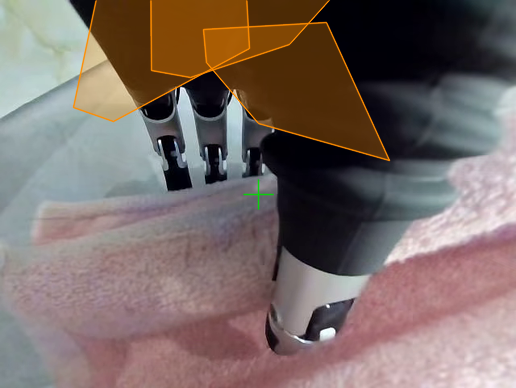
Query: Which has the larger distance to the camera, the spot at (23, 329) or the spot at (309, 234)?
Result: the spot at (23, 329)
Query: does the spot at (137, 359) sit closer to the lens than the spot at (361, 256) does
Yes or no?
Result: no
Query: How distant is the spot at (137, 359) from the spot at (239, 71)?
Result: ~6 inches
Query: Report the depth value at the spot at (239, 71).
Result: ~3 inches
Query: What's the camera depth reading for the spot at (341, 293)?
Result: ~3 inches
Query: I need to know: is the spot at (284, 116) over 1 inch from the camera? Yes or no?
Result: yes
